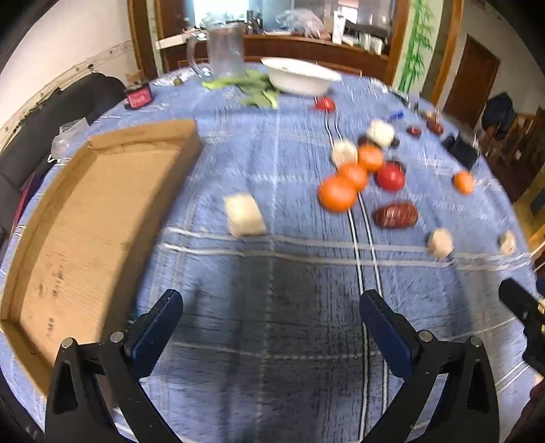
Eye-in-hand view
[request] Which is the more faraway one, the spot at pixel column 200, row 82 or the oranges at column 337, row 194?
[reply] It's the spot at pixel column 200, row 82.
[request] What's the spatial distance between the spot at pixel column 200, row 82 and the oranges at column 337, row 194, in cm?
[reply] I'd say 45.7 cm.
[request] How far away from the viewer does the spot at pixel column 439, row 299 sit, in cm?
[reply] 13.1 cm from the camera.
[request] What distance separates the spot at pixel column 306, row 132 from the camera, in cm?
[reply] Roughly 25.1 cm from the viewpoint.
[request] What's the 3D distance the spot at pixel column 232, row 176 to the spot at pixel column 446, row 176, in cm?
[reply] Estimated: 30.6 cm.
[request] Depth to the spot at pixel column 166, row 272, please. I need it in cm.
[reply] Estimated at 14.3 cm.
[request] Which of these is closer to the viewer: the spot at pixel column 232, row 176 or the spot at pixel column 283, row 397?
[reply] I'd say the spot at pixel column 283, row 397.
